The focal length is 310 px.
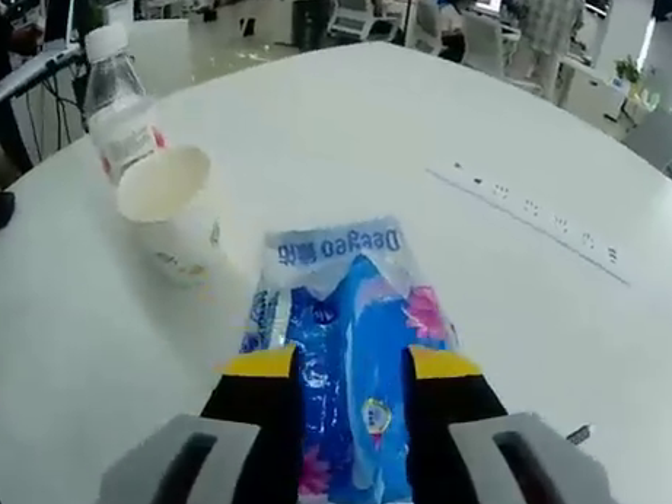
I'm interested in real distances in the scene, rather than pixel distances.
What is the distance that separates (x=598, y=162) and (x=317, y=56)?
2.179 ft

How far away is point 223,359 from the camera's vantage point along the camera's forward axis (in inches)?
7.09

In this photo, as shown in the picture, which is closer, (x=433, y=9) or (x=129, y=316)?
(x=129, y=316)

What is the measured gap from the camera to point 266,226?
0.257 metres

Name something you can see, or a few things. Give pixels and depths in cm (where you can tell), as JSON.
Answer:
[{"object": "water bottle", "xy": [120, 112]}, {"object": "cup", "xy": [171, 214], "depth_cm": 15.2}, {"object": "table", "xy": [360, 134], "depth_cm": 37.2}, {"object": "blue tissue pack", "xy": [349, 367]}]

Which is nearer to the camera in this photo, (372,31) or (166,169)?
(166,169)

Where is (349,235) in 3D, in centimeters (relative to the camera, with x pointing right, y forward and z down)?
(0.9, 22.2, -1.2)

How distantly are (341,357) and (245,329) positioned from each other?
0.074 m

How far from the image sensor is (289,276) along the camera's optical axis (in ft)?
0.692

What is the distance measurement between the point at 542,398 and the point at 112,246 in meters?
0.365

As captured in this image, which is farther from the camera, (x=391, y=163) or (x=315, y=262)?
(x=391, y=163)

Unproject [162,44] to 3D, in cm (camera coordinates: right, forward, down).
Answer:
(-104.6, 128.6, -116.5)

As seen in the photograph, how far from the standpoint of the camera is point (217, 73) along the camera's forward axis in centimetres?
265.3

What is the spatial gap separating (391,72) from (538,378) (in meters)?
0.632

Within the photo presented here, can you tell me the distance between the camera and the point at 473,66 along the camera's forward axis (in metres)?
1.596

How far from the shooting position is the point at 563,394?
0.537 ft

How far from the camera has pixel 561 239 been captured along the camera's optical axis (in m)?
0.269

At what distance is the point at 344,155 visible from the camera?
33.6 cm
